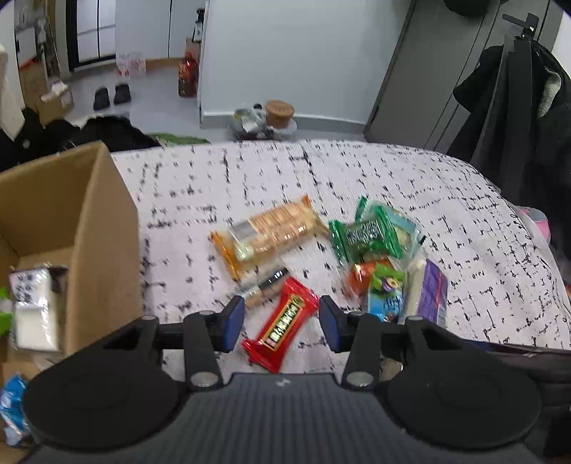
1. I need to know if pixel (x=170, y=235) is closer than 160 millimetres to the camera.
no
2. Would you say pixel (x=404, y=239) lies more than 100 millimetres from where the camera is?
yes
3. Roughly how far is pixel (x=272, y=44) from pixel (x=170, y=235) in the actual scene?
The real-world distance between pixel (x=272, y=44) and pixel (x=170, y=235) is approximately 1124 millimetres.
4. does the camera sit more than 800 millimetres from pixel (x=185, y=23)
yes
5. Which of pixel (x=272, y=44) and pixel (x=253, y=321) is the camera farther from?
Comparing pixel (x=253, y=321) and pixel (x=272, y=44), the more distant object is pixel (x=272, y=44).
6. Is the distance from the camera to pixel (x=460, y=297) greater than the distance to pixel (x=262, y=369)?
yes
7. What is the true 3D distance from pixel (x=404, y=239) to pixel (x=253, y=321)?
The 3D distance between pixel (x=404, y=239) and pixel (x=253, y=321) comes to 162 millimetres.
